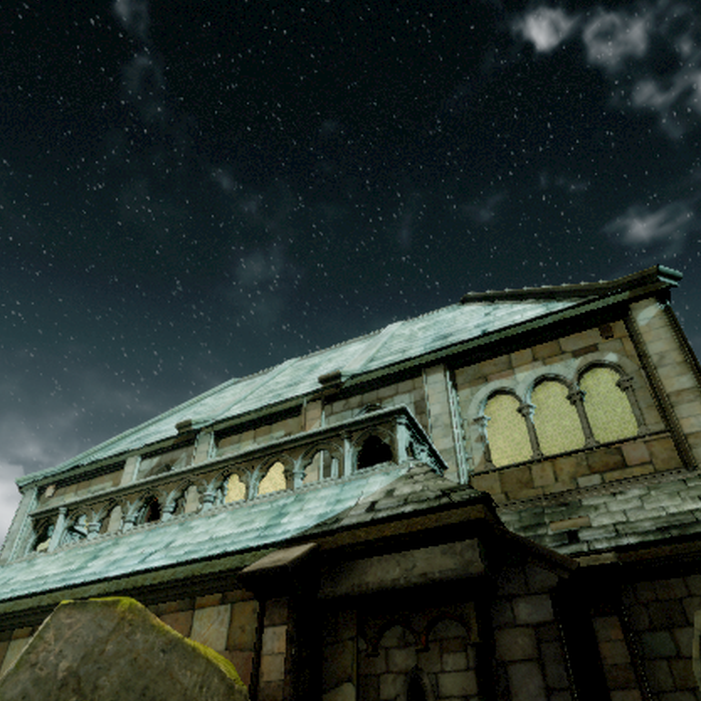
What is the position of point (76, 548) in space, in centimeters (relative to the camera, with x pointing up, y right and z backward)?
(-398, -543, -1029)

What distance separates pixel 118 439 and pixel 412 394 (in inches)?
473

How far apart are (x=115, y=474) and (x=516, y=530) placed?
11.9 meters

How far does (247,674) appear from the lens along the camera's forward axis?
631 centimetres

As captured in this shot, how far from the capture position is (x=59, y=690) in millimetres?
4455

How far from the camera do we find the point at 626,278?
449 inches

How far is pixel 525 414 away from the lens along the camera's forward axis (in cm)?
1059

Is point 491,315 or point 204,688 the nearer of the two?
point 204,688

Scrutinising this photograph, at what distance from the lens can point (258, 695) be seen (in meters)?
5.44

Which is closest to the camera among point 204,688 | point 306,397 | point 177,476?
point 204,688

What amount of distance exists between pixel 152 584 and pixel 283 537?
2267mm

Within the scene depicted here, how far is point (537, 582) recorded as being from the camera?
592cm

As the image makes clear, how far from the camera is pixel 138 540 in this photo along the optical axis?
9.43 metres

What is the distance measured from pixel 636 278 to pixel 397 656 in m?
8.97

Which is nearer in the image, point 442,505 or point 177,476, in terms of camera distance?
point 442,505

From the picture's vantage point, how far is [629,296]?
10880 millimetres

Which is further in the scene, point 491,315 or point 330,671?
point 491,315

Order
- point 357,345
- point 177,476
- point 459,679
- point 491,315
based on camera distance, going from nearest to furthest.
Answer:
point 459,679 → point 177,476 → point 491,315 → point 357,345

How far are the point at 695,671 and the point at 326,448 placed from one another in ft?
19.8

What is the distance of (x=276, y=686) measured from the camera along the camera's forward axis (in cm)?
541

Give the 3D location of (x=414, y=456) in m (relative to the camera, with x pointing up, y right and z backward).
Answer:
(-1.90, 1.11, -9.19)

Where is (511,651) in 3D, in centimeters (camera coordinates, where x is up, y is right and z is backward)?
(-336, 179, -558)

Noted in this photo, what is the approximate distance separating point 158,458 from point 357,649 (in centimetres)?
1044
